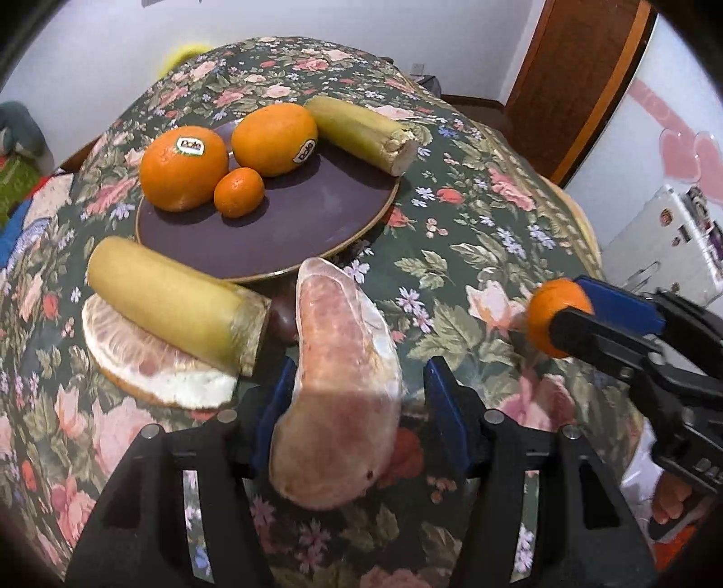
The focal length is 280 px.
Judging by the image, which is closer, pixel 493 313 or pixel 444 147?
pixel 493 313

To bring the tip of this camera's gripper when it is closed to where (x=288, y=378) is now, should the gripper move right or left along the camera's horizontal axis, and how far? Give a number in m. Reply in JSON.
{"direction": "left", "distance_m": 0.028}

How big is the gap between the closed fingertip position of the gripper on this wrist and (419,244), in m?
0.08

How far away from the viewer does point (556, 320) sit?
8.9 cm

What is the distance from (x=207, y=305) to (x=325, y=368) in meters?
0.05

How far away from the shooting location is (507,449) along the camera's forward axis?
0.06 metres

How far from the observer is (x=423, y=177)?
0.20 meters

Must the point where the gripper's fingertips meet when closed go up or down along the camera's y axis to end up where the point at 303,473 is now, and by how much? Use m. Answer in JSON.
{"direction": "down", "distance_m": 0.021}

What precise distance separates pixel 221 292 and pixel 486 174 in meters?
0.25

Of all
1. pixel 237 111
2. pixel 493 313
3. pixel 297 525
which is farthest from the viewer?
pixel 237 111

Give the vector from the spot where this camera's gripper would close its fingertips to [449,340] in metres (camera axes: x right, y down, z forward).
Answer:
(0.044, -0.010, 0.003)

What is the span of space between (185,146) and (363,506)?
0.683 ft

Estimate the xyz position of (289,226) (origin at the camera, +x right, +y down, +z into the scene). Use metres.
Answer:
(-0.045, -0.040, 0.163)

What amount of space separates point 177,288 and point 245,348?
40 mm

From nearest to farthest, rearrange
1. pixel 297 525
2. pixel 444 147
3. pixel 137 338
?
pixel 297 525 → pixel 137 338 → pixel 444 147

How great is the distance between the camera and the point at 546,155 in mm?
1456

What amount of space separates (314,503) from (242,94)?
42.8 centimetres

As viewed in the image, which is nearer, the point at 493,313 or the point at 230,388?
the point at 230,388

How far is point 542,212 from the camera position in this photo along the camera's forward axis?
8.81 inches

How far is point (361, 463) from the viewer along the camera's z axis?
7.8cm

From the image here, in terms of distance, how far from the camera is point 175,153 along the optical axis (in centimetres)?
12.4

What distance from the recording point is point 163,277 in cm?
9.6

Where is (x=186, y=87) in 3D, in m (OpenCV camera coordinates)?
(-0.295, -0.342, 0.298)

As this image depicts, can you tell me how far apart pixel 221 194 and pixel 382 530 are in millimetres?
192

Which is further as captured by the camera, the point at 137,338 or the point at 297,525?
the point at 137,338

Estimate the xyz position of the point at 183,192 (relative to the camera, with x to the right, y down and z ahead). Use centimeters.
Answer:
(-11.0, -6.1, 13.8)

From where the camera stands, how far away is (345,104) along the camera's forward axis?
16.9 centimetres
